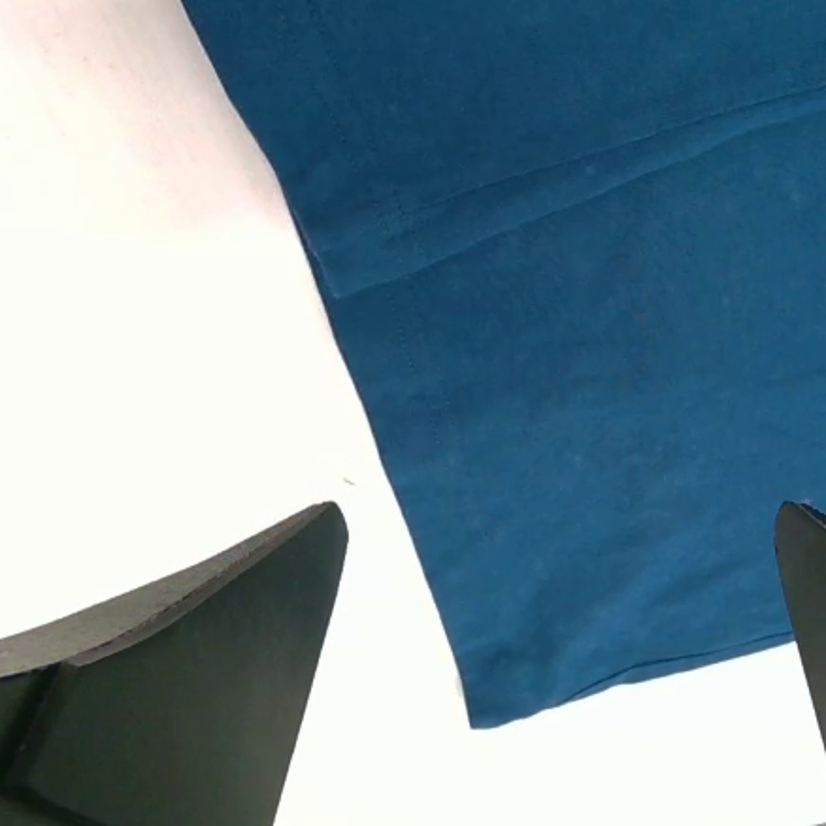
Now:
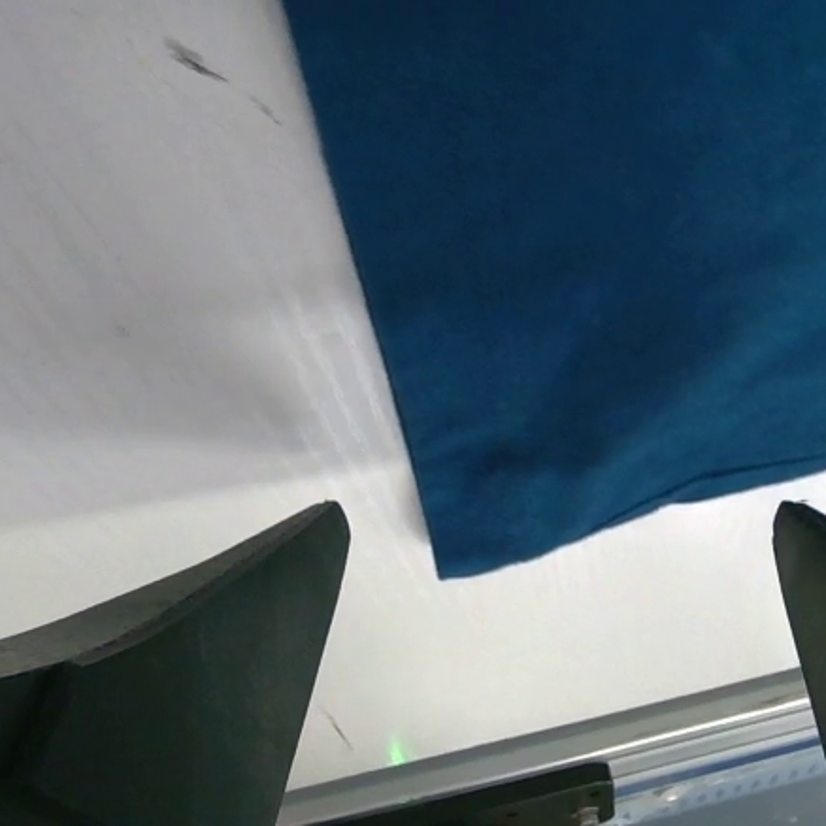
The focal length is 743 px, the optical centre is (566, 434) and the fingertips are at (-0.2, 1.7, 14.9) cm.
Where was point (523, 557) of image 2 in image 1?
[520, 716]
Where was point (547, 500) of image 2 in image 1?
[531, 681]
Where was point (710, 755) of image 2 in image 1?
out of view
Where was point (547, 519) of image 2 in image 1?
[533, 692]
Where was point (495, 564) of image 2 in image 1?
[503, 720]
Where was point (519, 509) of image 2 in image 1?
[514, 686]
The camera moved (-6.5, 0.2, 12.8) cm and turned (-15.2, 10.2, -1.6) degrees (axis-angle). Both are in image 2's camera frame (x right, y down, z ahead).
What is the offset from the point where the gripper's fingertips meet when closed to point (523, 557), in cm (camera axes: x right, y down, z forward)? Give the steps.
Same point in image 1: (520, 716)
Lens distortion: small
With the camera's turn undone = (520, 716) rotated by (15.2, -10.2, 1.6) degrees = (386, 508)
Shift in x = 386 - 523 = -137 px
Pixels from centre = 386 - 566 = -180 px
Depth = (focal length * move right - pixels from centre * move ahead) / shift = (743 * (-6.5) - (-180) * 12.8) / (-137) = (-4829.5 - (-2304)) / (-137) = -2525.5 / (-137) = 18.4 cm
Right of the camera = (x - centre x) * depth / focal length = (523 - 566) * 18.4 / 743 = -1.1 cm
Down from the camera = (y - centre y) * depth / focal length = (557 - 434) * 18.4 / 743 = 3.0 cm
From the fingertips = (right, down, depth) - fingertips = (-1.1, 3.0, 18.4) - (-0.2, 1.7, 14.9) = (-0.9, 1.3, 3.5) cm
Between the fingers? no
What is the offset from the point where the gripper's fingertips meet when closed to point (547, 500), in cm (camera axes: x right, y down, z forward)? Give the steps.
Same point in image 1: (531, 681)
Lens distortion: small
With the camera's turn undone = (531, 681) rotated by (15.2, -10.2, 1.6) degrees = (396, 475)
Shift in x = 396 - 547 = -151 px
Pixels from centre = 396 - 566 = -170 px
Depth = (focal length * move right - pixels from centre * move ahead) / shift = (743 * (-6.5) - (-170) * 12.8) / (-151) = (-4829.5 - (-2176)) / (-151) = -2653.5 / (-151) = 17.6 cm
Right of the camera = (x - centre x) * depth / focal length = (547 - 566) * 17.6 / 743 = -0.5 cm
Down from the camera = (y - centre y) * depth / focal length = (500 - 434) * 17.6 / 743 = 1.6 cm
From the fingertips = (right, down, depth) - fingertips = (-0.5, 1.6, 17.6) - (-0.2, 1.7, 14.9) = (-0.3, -0.1, 2.7) cm
Between the fingers? no
